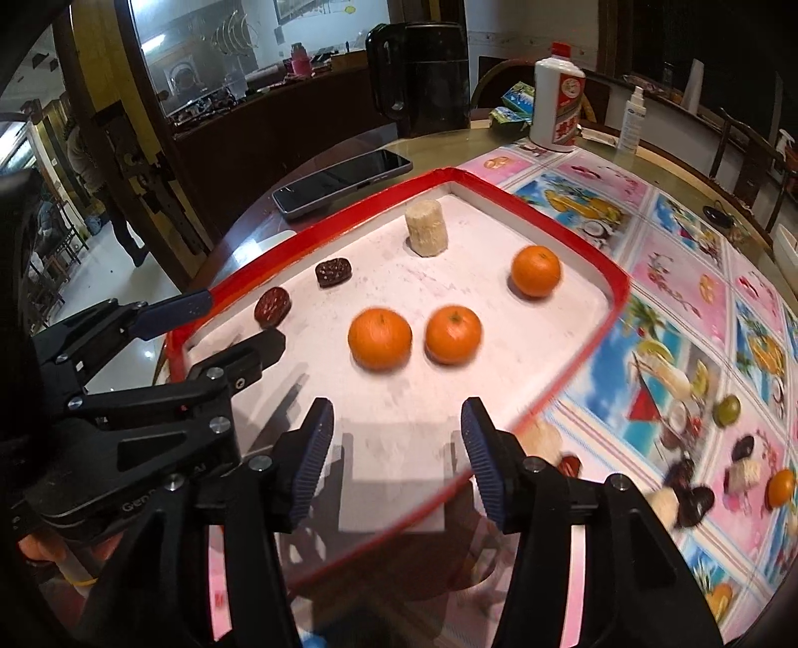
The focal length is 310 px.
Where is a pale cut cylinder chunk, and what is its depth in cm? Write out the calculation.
Location: (425, 221)
Edge pixels: (408, 231), (445, 224)
Size in the image = sqrt((445 - 408)^2 + (231 - 224)^2) = 38 px
Actual size: about 2.8 cm
Depth = focal length * actual size / size in the image = 310 * 2.8 / 38 = 22.8 cm
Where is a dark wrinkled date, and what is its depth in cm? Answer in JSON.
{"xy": [273, 307], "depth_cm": 20.4}
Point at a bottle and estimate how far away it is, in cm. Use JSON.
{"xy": [566, 97], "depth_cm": 29.2}
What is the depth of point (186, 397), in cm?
8.7
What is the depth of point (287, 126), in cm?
95.2
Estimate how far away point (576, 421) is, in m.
0.15
